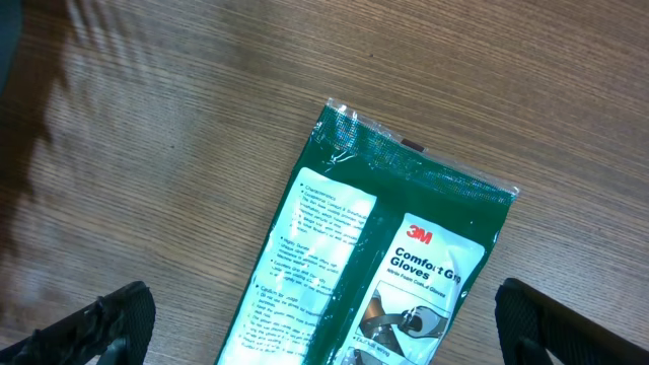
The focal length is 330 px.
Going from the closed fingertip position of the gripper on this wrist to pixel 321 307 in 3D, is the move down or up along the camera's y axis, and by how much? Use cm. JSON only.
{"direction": "down", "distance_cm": 4.5}

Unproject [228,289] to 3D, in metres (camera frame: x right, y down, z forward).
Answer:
(-0.064, 0.070, 0.215)

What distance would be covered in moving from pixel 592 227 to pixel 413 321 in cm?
14.6

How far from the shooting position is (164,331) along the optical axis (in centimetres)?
21.3

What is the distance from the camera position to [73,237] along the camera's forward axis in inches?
8.21

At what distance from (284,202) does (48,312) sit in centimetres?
16.8

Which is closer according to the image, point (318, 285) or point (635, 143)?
point (318, 285)

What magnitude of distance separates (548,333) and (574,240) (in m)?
0.20

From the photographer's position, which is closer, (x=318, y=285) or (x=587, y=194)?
(x=318, y=285)

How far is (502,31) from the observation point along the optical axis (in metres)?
0.22

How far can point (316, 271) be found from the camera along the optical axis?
0.675 ft

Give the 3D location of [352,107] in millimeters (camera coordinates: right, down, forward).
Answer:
(18, -50, 218)

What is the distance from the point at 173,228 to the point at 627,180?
0.32m

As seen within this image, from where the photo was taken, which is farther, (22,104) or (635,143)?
(635,143)

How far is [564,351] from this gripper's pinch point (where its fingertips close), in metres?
0.06

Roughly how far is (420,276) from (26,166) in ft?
0.85

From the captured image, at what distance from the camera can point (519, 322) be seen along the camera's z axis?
82 mm

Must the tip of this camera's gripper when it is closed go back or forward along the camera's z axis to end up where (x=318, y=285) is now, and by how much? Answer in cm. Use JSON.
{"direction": "forward", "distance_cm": 11.1}

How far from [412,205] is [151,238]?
16.9 cm

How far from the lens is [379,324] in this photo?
0.21 meters

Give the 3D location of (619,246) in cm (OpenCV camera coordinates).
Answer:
(20.9, 4.5, 23.2)

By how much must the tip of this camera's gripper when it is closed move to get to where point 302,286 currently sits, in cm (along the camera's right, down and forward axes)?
(-1.3, 3.1, 11.1)

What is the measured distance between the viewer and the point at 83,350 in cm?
6.7

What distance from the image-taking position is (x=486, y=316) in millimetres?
227

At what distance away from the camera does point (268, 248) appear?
20.4 cm
